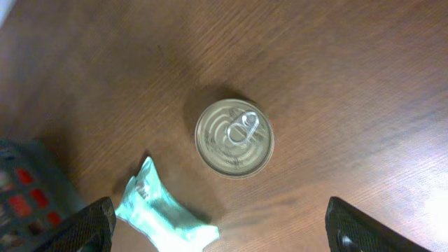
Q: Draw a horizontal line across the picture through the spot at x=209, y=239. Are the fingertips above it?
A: yes
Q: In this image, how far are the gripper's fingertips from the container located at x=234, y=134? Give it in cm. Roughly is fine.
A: 12
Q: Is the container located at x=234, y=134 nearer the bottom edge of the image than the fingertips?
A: no
